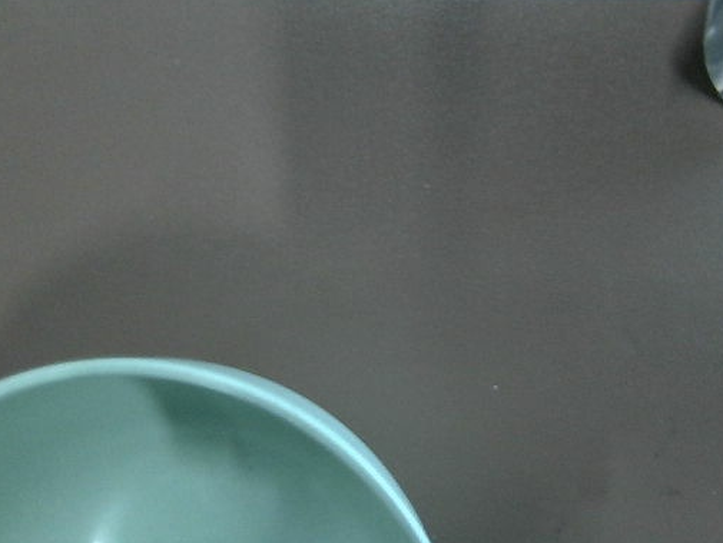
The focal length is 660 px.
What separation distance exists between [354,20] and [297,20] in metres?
0.015

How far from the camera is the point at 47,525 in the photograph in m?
0.172

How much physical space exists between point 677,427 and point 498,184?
0.270 feet

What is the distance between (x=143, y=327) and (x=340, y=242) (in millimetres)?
60

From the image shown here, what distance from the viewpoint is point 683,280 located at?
17.2 centimetres

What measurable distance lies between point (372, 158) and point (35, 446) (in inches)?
4.24

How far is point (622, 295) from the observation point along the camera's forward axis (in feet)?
0.572

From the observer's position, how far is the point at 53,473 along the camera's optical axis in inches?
6.58

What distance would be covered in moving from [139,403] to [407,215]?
8.3 cm

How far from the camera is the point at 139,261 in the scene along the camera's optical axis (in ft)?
0.614

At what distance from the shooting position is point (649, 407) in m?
0.176

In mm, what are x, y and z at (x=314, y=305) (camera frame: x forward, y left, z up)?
(183, 13, -9)

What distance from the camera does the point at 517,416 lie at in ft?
0.591

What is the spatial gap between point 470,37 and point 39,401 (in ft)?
0.445

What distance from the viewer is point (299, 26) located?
0.581 ft

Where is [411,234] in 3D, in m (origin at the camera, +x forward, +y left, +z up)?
(0.179, -0.014, 0.010)

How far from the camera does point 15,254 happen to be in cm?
19.1

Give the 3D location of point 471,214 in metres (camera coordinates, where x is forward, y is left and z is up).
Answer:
(0.177, -0.030, 0.015)
